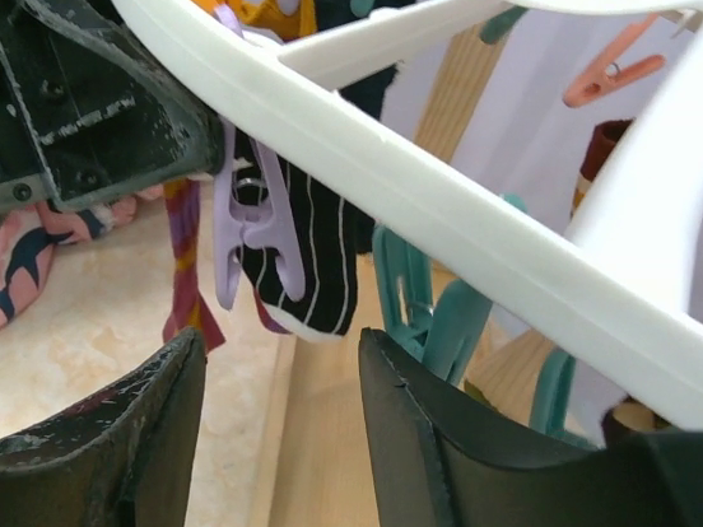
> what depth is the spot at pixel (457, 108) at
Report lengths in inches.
22.4 inches or so.
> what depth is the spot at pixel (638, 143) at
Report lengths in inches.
5.6 inches or so.
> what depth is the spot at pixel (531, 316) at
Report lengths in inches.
4.4 inches or so.
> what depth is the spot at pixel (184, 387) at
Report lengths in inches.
4.4 inches or so.
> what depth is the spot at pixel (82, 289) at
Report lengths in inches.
23.9 inches or so.
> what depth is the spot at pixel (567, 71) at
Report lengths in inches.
24.3 inches or so.
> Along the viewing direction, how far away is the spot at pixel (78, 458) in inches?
About 2.4 inches.
